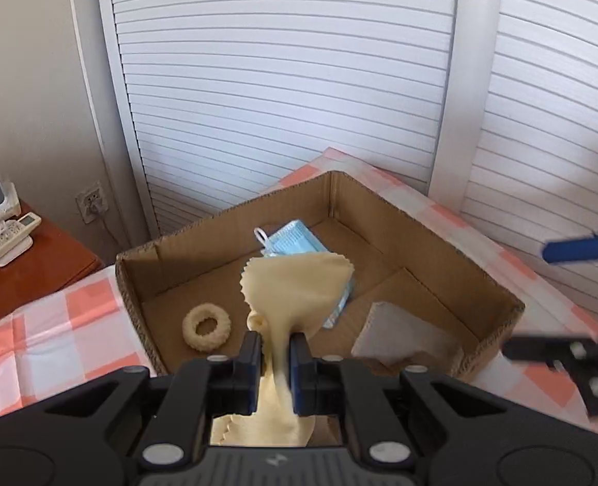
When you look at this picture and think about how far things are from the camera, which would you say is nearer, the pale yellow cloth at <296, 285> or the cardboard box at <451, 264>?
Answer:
The pale yellow cloth.
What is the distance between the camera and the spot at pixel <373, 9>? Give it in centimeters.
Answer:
Approx. 43.7 centimeters.
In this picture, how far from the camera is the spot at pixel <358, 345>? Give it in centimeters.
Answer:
Approx. 29.6 centimeters.
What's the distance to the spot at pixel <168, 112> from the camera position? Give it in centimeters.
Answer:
Approx. 77.1 centimeters.
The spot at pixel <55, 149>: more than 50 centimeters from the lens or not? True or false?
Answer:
True.
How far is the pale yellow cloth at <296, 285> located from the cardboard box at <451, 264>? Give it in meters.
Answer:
Approx. 0.211 meters.
